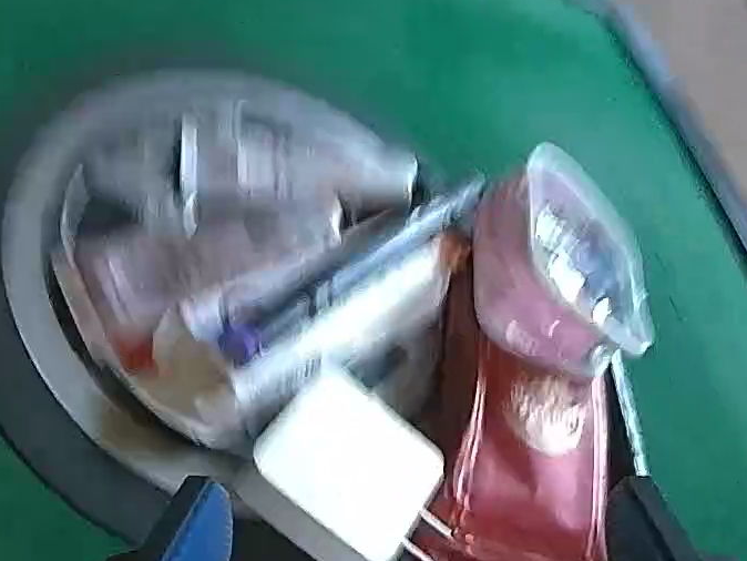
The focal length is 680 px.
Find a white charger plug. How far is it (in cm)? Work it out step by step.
Position in the image: (343, 475)
Endpoints: (274, 421), (412, 529)
Span in the image = sqrt((412 - 274)^2 + (529 - 421)^2) = 175 px
Actual span ≈ 5.1 cm
Distance from the camera = focal length * actual span / span in the image = 680 * 5.1 / 175 = 19.8 cm
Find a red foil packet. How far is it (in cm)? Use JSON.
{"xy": [525, 448], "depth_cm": 23.6}
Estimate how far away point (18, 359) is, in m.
0.180
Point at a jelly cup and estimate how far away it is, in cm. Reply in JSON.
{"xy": [576, 250], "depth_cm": 26.9}
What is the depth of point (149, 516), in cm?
17.9
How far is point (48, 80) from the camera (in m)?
0.238
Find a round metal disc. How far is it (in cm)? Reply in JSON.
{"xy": [21, 271], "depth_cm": 19.4}
